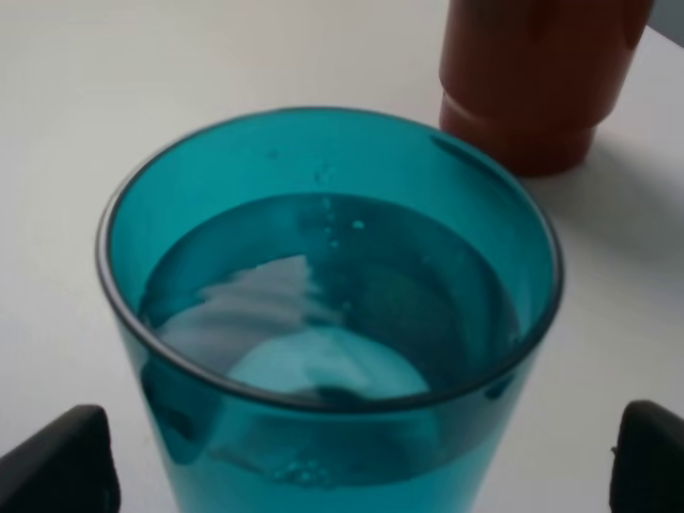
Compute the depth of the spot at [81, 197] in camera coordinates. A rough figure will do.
0.25 metres
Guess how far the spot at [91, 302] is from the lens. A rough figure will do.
0.21 metres
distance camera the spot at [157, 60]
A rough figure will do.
0.33 metres
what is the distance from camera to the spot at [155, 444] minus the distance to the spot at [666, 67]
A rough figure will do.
-0.18 metres
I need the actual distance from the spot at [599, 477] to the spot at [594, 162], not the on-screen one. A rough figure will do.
0.15 metres
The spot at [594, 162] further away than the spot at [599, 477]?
yes
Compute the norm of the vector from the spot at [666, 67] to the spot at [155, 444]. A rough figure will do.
0.32 metres
